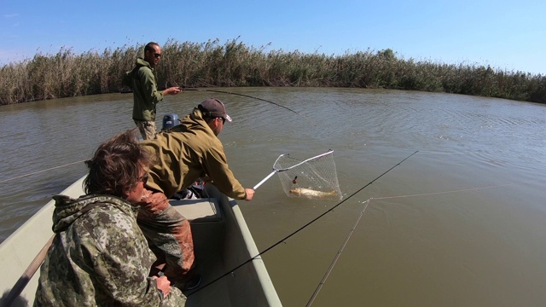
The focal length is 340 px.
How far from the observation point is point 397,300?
3.08 meters

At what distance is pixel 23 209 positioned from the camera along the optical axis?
4418mm

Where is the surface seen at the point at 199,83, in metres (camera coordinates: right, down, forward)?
(-3.90, -3.72, 18.20)

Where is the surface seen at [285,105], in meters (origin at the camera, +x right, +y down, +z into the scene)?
(0.47, -1.84, 13.10)

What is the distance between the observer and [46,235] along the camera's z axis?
2.48 meters

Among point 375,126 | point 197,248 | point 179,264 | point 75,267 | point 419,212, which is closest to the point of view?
point 75,267

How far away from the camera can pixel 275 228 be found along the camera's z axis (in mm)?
4215

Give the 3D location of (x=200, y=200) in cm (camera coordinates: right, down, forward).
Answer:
(-69, 45, 329)

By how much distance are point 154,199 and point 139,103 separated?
2.53 m

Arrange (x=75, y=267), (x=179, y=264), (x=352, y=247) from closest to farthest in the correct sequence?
(x=75, y=267) → (x=179, y=264) → (x=352, y=247)

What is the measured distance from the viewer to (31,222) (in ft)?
7.71

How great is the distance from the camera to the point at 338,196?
5047mm

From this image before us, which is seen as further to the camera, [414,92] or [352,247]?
[414,92]

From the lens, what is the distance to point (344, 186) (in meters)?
5.52

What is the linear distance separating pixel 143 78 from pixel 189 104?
322 inches

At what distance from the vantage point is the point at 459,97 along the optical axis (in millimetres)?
19391

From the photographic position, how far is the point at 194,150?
2334 millimetres

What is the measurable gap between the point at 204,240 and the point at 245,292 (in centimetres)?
97

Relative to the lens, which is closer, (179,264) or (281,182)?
(179,264)

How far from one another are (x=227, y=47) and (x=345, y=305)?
1719 centimetres

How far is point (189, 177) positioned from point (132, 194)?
0.96m

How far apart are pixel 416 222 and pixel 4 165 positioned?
694cm

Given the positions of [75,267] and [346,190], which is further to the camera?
[346,190]
